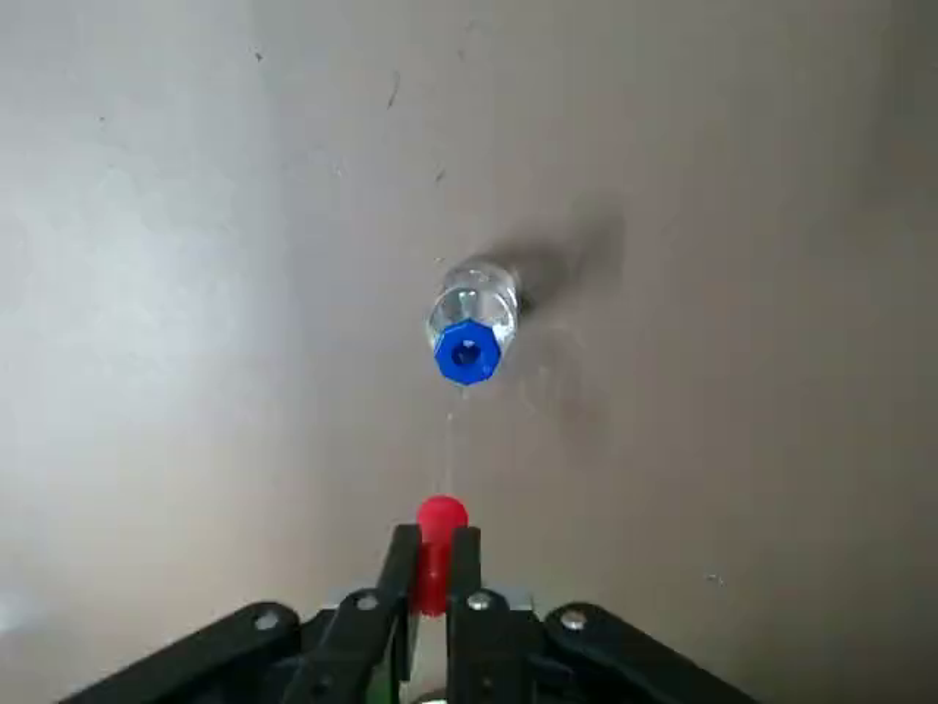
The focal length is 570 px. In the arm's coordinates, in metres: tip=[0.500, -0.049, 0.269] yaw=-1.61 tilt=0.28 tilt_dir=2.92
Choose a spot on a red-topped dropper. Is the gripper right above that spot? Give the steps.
Red-topped dropper: at (441, 514)
Spot straight below the gripper: (446, 510)
Error right in the picture ≈ -0.001 m
Error up in the picture ≈ 0.005 m
Picture right, in the arm's axes = (cos(yaw), sin(yaw)) = (cos(-1.61), sin(-1.61)) = (-0.039, -0.999)
Picture up, in the arm's axes = (-sin(yaw), cos(yaw)) = (0.999, -0.039)
Move = error right × picture right + error up × picture up = -0.001 × (-0.039, -0.999) + 0.005 × (0.999, -0.039) = (0.005, 0.001) m
Goal = tip + move = (0.500, -0.049) + (0.005, 0.001) = (0.505, -0.048) m
Length of the move = √(0.005² + 0.001²) = 0.005 m
Lined up (within 0.02 m)? 0.005 < 0.02, so yes
